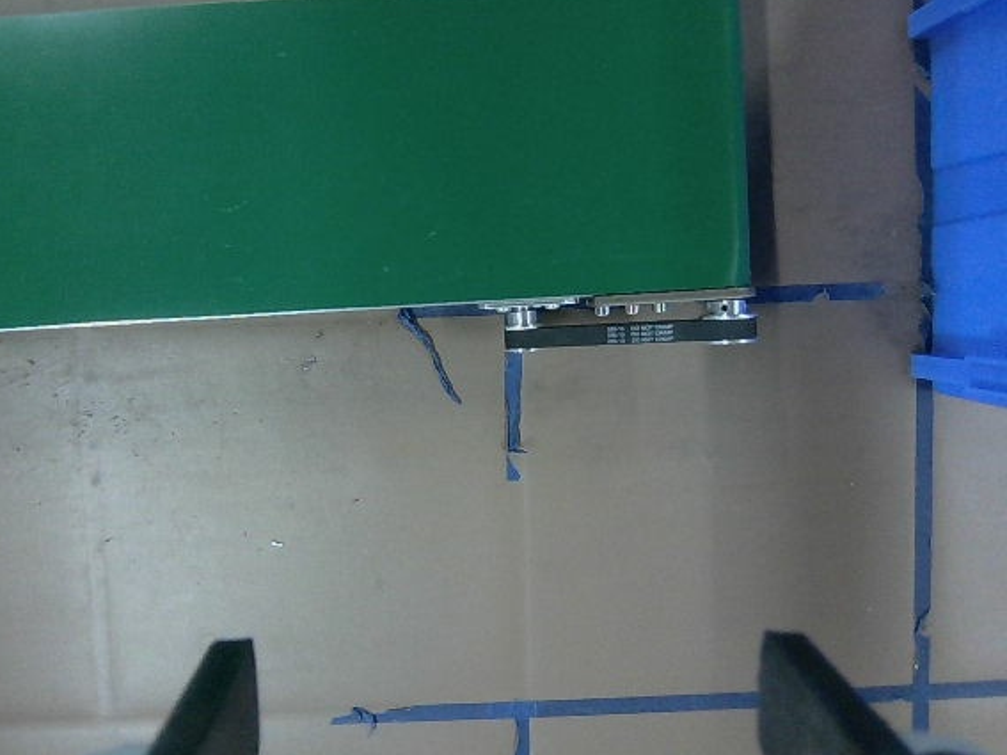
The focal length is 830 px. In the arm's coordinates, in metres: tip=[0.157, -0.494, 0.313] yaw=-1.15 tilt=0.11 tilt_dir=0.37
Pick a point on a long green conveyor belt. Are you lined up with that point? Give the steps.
Long green conveyor belt: pixel (503, 143)
Where the gripper would land: (462, 455)
Offset right in the picture ≈ 0.020 m
Offset up in the picture ≈ 0.161 m
Picture right, in the arm's axes = (cos(yaw), sin(yaw)) = (cos(-1.15), sin(-1.15)) = (0.408, -0.913)
Picture up, in the arm's axes = (-sin(yaw), cos(yaw)) = (0.913, 0.408)
Move = offset right × picture right + offset up × picture up = 0.020 × (0.408, -0.913) + 0.161 × (0.913, 0.408) = (0.155, 0.047) m
Target = tip + move = (0.157, -0.494) + (0.155, 0.047) = (0.312, -0.447) m
Length of the move = √(0.155² + 0.047²) = 0.162 m
Lined up (within 0.02 m)? 0.162 ≥ 0.02, so no
